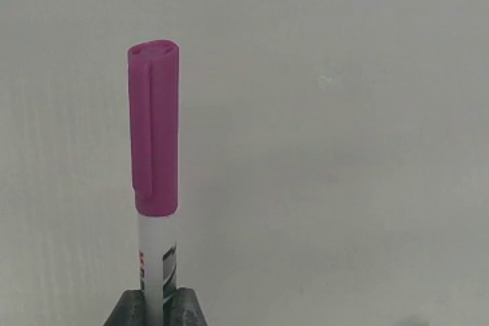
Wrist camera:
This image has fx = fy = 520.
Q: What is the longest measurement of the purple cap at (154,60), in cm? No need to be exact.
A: Roughly 4 cm at its longest.
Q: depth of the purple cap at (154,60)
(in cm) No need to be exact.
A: Roughly 11 cm.
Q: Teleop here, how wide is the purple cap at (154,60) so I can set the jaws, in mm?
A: Approximately 11 mm.
